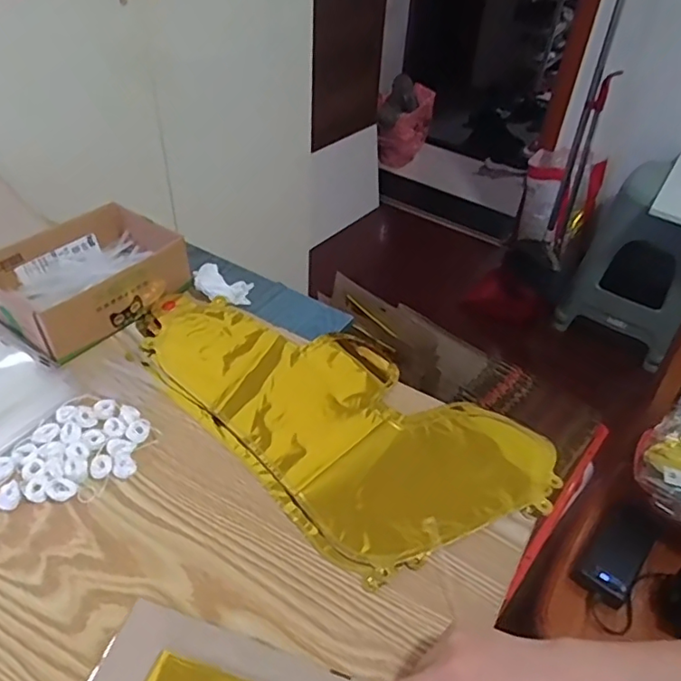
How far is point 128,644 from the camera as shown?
398mm

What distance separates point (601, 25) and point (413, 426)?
1.420m

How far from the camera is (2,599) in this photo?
1.388 ft

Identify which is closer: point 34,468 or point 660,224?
point 34,468

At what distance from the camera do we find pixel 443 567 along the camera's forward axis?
45.4 centimetres

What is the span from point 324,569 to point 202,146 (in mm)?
1224

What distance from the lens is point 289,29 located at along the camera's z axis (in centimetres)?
125.7

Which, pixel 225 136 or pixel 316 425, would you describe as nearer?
pixel 316 425

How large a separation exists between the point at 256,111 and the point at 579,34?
961mm

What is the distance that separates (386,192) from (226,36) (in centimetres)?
156.3

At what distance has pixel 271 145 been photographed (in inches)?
57.50

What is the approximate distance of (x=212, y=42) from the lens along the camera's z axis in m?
1.265

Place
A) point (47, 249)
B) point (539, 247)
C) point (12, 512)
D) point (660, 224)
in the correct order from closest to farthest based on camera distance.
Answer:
point (12, 512)
point (47, 249)
point (660, 224)
point (539, 247)

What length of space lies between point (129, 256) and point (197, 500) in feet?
1.117

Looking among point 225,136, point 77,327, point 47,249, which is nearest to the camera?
point 77,327

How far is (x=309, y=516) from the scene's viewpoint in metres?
0.483

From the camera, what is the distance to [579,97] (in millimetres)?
1805

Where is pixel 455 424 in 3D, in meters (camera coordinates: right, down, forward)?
(0.115, 0.084, 0.563)

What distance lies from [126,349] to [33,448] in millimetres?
142

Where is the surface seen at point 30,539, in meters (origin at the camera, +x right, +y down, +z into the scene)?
(-0.243, 0.156, 0.458)

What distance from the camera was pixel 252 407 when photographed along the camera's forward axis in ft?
1.847

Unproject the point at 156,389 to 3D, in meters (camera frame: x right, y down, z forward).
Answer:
(-0.185, 0.049, 0.579)
